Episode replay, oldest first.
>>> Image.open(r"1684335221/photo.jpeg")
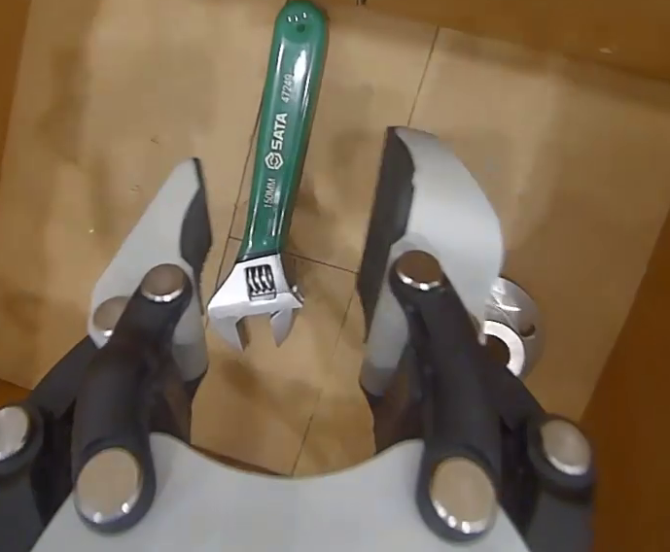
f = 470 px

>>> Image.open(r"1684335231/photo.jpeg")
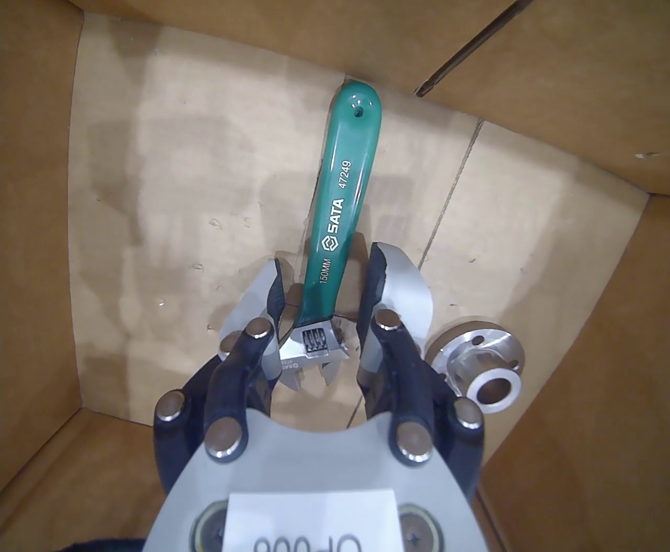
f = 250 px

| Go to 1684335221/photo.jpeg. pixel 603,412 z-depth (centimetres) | 21 |
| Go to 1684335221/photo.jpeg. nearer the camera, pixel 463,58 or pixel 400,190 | pixel 400,190 |
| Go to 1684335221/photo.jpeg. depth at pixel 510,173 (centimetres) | 19 |
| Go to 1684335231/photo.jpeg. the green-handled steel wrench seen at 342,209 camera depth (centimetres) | 11 |
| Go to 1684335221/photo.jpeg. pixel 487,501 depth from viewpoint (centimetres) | 6 |
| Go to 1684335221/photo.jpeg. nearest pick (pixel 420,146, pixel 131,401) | pixel 131,401 |
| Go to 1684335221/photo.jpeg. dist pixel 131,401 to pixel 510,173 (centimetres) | 17 |
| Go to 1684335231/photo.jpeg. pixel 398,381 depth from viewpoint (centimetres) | 7 |
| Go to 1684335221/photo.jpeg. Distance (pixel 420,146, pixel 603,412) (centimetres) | 16 |
